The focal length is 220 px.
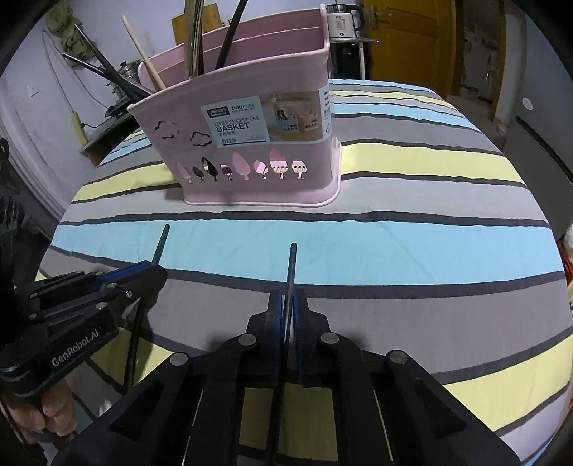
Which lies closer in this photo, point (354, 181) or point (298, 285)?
point (298, 285)

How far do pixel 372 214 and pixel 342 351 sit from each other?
101 mm

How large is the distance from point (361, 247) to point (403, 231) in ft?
0.11

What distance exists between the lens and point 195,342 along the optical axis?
11.8 cm

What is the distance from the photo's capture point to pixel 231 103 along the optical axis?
10.5 cm

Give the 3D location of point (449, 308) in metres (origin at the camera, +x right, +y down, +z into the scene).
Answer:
(0.095, 0.039, 0.097)

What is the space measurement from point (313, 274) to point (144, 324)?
12.7cm

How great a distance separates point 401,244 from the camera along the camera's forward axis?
12.6cm

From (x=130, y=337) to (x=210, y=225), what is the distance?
0.11 meters

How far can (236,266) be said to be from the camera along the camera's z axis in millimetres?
142

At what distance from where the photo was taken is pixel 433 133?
0.19 meters

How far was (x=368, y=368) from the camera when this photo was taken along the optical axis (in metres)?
0.07

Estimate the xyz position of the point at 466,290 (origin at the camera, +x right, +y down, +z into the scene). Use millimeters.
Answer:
(111, 30, 98)

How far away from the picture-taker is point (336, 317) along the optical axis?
11.3 cm

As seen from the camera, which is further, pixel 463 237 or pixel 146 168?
pixel 146 168

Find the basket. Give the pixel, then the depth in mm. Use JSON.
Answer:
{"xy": [250, 143], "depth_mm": 129}

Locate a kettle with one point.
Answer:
(343, 19)

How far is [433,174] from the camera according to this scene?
154 mm

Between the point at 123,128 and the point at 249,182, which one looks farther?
the point at 123,128
